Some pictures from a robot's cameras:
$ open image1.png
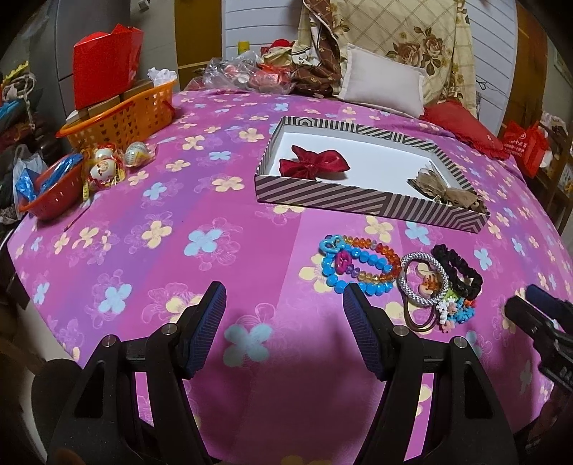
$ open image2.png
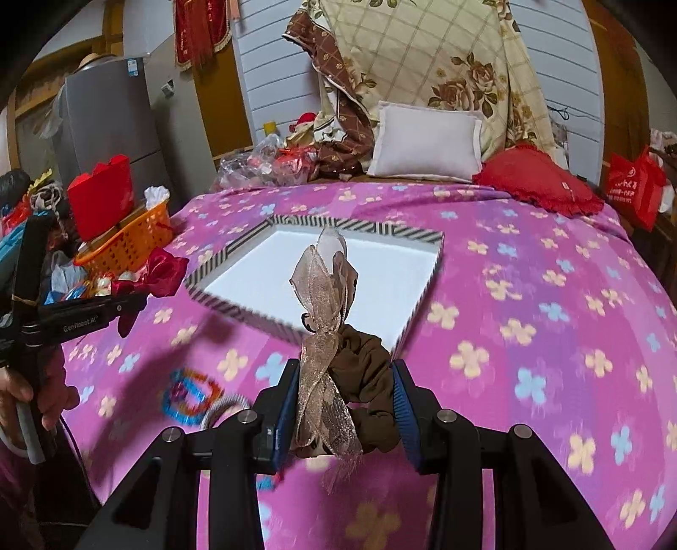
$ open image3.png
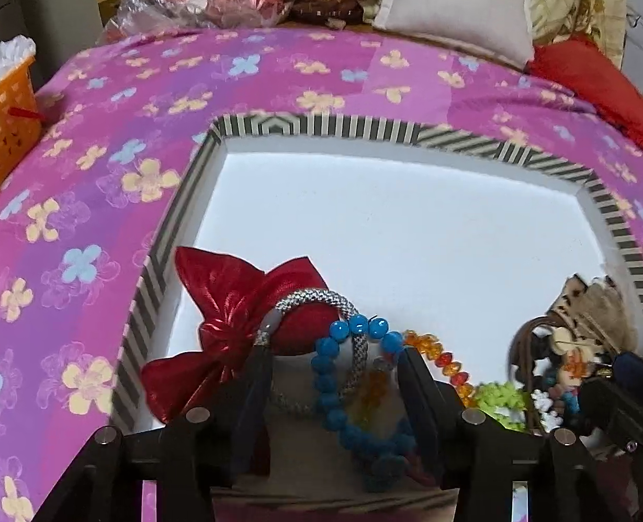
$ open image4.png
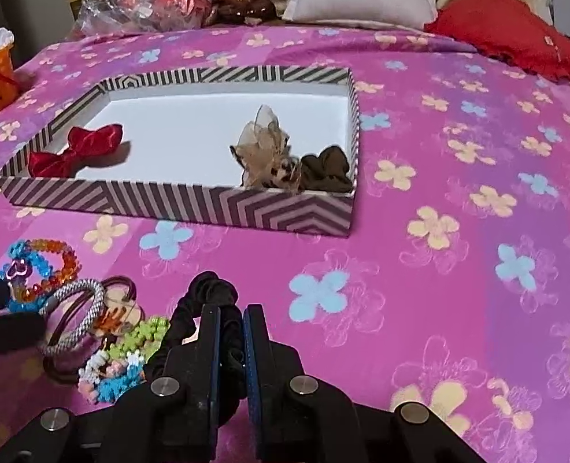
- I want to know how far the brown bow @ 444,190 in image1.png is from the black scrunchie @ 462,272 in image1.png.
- 5.0 in
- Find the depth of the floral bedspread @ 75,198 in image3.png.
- 8.3 in
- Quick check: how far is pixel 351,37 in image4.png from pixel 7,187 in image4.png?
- 20.9 in
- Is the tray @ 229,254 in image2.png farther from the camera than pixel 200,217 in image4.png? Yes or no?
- yes
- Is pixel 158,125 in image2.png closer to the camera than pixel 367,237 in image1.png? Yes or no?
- no
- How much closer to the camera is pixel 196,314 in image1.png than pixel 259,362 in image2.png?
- 6.9 in
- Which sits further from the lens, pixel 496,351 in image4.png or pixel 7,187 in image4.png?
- pixel 7,187 in image4.png
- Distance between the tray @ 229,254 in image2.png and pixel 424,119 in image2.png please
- 34.2 in
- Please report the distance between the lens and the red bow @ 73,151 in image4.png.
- 11.9 in
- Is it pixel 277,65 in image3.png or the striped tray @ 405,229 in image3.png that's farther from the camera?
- pixel 277,65 in image3.png
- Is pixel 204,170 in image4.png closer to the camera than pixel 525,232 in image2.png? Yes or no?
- yes
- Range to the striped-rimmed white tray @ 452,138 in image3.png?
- 8.4 in
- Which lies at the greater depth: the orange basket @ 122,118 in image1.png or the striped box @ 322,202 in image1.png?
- the orange basket
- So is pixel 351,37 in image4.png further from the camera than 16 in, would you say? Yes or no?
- yes
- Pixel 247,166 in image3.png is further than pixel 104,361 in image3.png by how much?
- 3.2 in
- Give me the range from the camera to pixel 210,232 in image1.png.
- 8.7 in
